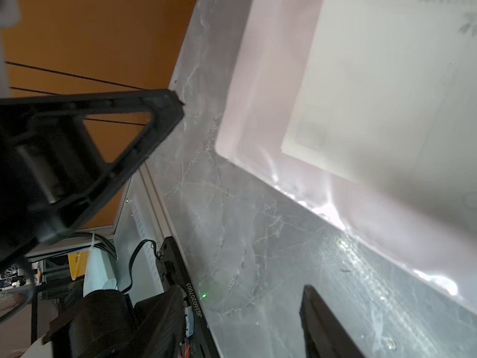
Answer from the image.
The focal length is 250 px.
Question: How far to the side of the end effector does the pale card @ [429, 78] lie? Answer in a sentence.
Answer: For the fingers to line up with the pale card @ [429, 78], the hand should shift 3.3 inches to the right.

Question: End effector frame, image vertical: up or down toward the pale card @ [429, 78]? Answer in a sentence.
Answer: In my own camera frame, to point at the pale card @ [429, 78] I have to go up.

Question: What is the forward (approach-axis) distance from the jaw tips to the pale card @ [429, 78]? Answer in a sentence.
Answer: Counting only the direction the gripper points, the pale card @ [429, 78] is ahead of the jaw tips by 2.0 inches.

